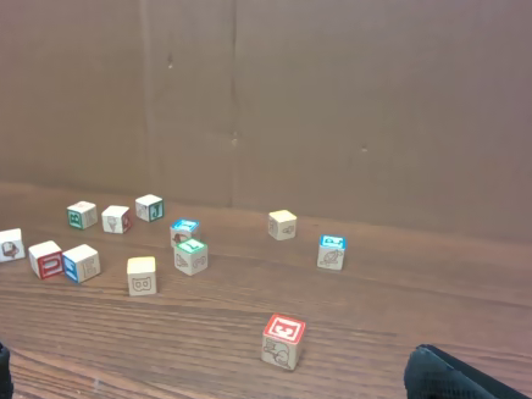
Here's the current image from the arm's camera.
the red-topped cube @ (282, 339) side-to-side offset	2.1 inches to the right
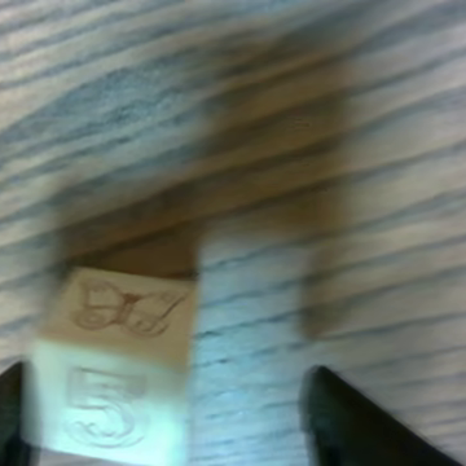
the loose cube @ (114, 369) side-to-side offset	0.5 inches to the left
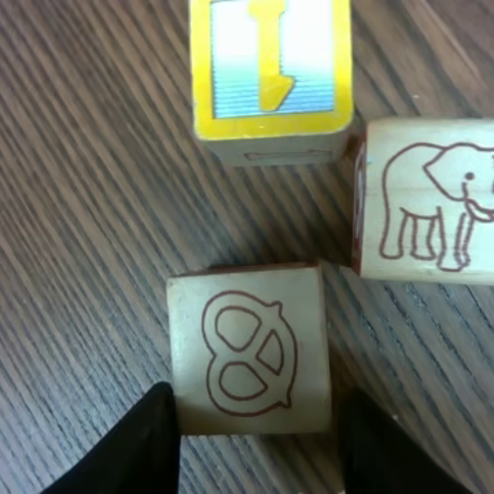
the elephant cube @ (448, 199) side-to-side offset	1.2 inches to the right
